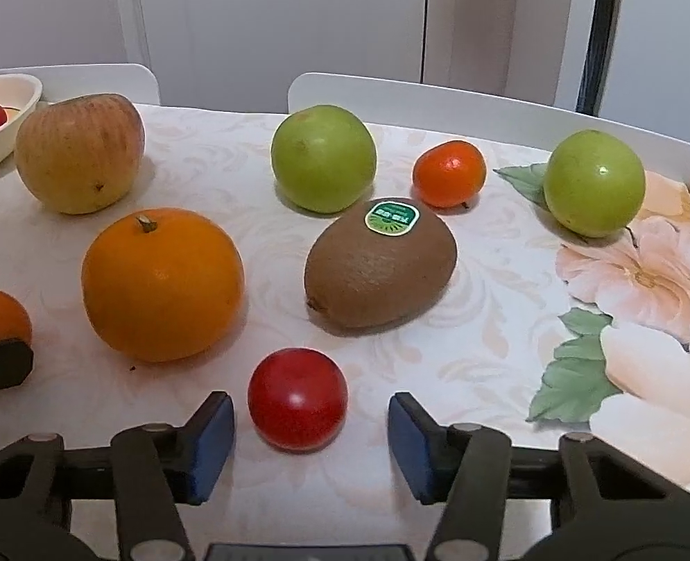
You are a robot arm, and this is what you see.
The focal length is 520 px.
* **foreground pick, the spot at pixel column 625, row 369 vs the spot at pixel column 410, row 89:** spot at pixel column 625, row 369
* **distance camera to the spot at pixel column 374, row 241 (metres):** 0.190
* **the spot at pixel column 458, row 540 distance to camera (metres):** 0.061
* **distance camera to the spot at pixel column 245, row 482 (metres):** 0.154
* **the spot at pixel column 295, row 86 distance from viewpoint (metres):** 0.323
